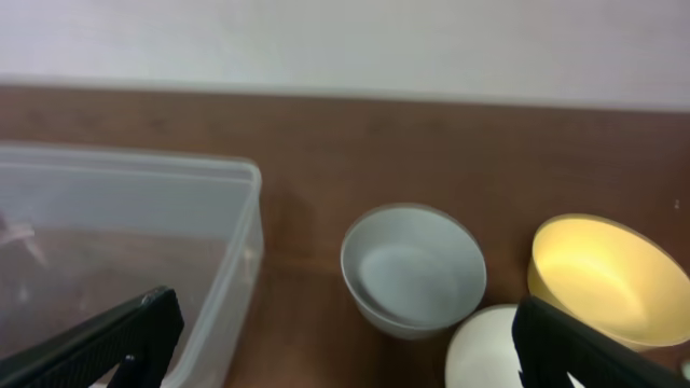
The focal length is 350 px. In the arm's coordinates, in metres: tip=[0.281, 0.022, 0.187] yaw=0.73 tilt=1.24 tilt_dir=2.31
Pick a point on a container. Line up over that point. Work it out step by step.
Container: pixel (411, 253)
Spot straight below the gripper: below the image
Error right in the image ≈ 0.062 m
Error up in the image ≈ 0.168 m
Image right, in the arm's axes = (cos(yaw), sin(yaw)) = (cos(0.73), sin(0.73)) = (0.745, 0.667)
Image up, in the arm's axes = (-sin(yaw), cos(yaw)) = (-0.667, 0.745)
Move = error right × image right + error up × image up = 0.062 × (0.745, 0.667) + 0.168 × (-0.667, 0.745) = (-0.066, 0.167) m
Target = tip + move = (0.281, 0.022) + (-0.066, 0.167) = (0.215, 0.189) m
Length of the move = √((-0.066)² + 0.167²) = 0.180 m
Lined up to begin with (within 0.02 m)? 0.180 ≥ 0.02, so no
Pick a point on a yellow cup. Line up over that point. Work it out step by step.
Yellow cup: pixel (605, 275)
Spot straight below the gripper: below the image
Error right in the image ≈ 0.242 m
Error up in the image ≈ 0.143 m
Image right, in the arm's axes = (cos(yaw), sin(yaw)) = (cos(0.73), sin(0.73)) = (0.745, 0.667)
Image up, in the arm's axes = (-sin(yaw), cos(yaw)) = (-0.667, 0.745)
Move = error right × image right + error up × image up = 0.242 × (0.745, 0.667) + 0.143 × (-0.667, 0.745) = (0.085, 0.268) m
Target = tip + move = (0.281, 0.022) + (0.085, 0.268) = (0.366, 0.290) m
Length of the move = √(0.085² + 0.268²) = 0.281 m
Lined up to begin with (within 0.02 m)? 0.281 ≥ 0.02, so no
